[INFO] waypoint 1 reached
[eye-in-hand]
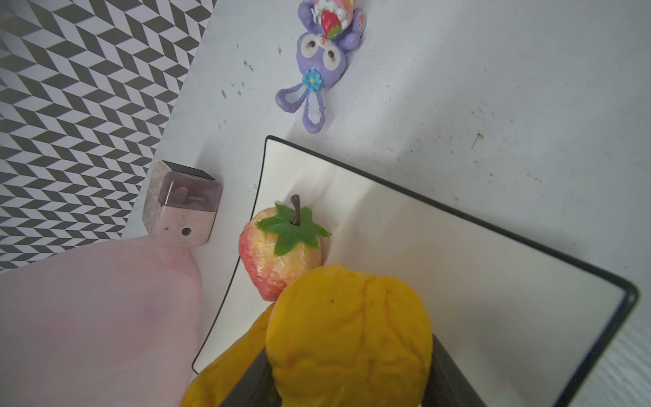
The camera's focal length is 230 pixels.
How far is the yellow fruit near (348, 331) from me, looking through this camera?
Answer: 7.0 cm
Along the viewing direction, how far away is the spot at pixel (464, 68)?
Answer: 11.7 cm
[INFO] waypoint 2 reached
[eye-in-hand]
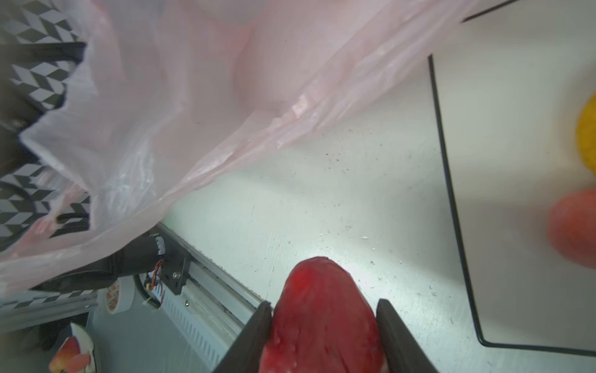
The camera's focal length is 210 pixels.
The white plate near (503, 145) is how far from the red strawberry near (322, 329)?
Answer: 17.1 cm
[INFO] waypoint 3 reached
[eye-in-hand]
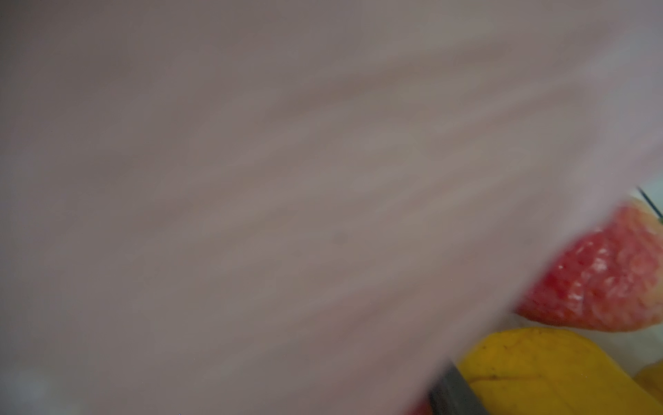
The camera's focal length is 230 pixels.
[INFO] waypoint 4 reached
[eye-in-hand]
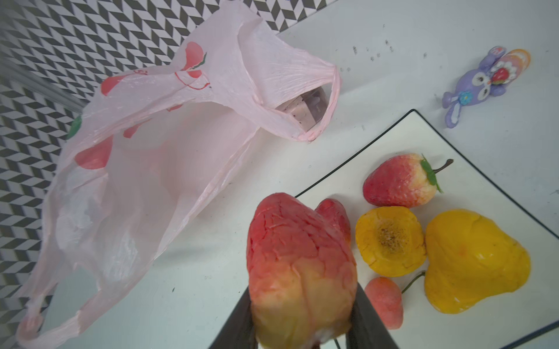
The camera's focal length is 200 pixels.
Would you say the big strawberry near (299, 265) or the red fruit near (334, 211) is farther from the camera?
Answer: the red fruit
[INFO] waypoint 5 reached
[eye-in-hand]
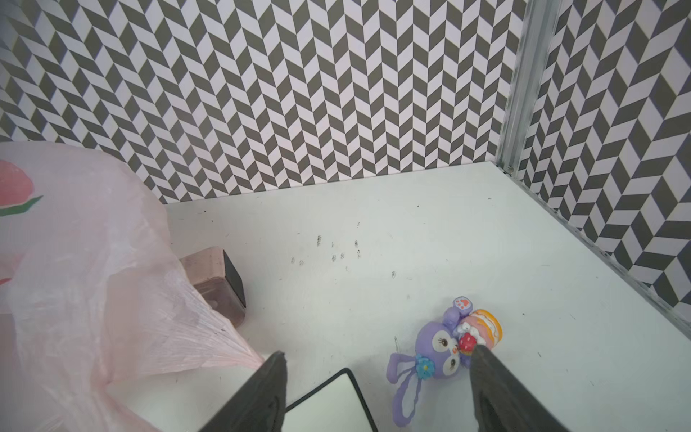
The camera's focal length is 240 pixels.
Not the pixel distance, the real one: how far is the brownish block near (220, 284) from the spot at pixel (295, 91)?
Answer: 31.1 cm
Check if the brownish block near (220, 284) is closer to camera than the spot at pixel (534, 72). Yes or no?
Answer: yes
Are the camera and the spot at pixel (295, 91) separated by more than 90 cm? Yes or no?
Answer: no
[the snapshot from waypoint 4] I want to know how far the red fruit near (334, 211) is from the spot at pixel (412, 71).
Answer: 22.0 cm
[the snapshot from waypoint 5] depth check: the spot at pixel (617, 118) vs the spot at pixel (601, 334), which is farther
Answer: the spot at pixel (617, 118)
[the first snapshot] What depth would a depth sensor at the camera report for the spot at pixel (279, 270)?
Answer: 12.2 cm
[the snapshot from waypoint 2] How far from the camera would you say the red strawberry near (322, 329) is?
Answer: 7.7 cm
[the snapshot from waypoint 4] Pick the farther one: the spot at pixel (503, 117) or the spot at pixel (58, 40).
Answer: the spot at pixel (58, 40)
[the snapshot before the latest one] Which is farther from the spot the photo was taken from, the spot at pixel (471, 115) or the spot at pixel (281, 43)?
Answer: the spot at pixel (471, 115)
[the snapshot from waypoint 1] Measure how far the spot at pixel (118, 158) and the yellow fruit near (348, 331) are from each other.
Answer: 59.7 cm
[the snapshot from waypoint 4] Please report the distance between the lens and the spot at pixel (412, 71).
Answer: 27.4 cm
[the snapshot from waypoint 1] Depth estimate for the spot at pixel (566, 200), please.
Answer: 8.9 cm
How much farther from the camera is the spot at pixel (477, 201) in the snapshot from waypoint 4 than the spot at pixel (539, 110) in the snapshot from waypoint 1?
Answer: 9.5 cm
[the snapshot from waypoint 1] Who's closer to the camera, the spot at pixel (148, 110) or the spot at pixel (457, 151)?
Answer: the spot at pixel (457, 151)
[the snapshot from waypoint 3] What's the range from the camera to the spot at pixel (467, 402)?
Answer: 6.3 cm
